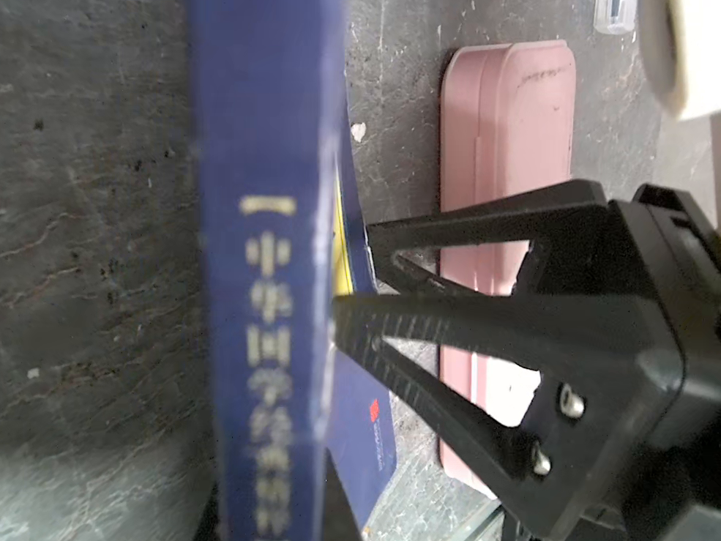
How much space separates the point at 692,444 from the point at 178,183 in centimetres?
12.6

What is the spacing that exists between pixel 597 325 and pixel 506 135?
0.337 feet

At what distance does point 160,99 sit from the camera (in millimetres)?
109

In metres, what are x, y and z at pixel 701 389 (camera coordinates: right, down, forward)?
(0.064, 0.020, 0.111)

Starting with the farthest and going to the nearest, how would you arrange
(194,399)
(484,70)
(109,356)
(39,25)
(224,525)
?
1. (484,70)
2. (194,399)
3. (109,356)
4. (39,25)
5. (224,525)

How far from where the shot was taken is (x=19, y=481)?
0.101 meters

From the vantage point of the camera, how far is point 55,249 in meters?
0.097

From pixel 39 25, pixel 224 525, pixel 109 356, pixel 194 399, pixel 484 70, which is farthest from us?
pixel 484 70

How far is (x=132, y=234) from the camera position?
0.110 metres

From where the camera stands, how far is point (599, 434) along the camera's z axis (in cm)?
12.2

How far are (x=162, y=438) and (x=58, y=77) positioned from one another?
8.9 cm

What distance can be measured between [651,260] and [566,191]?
4.2cm

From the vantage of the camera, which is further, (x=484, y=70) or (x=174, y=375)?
(x=484, y=70)

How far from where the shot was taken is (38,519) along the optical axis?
106 mm

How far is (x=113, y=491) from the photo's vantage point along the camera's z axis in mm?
120

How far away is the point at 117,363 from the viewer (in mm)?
114

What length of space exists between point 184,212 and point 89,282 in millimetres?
28

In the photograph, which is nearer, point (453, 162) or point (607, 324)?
point (607, 324)

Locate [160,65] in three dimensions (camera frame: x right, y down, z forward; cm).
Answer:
(-4.8, -4.6, 10.7)

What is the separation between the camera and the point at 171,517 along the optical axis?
0.450 ft

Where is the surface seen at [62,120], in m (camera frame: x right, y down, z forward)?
(-0.063, -0.029, 0.092)

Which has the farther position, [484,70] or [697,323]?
[484,70]

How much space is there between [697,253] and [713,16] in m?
0.063
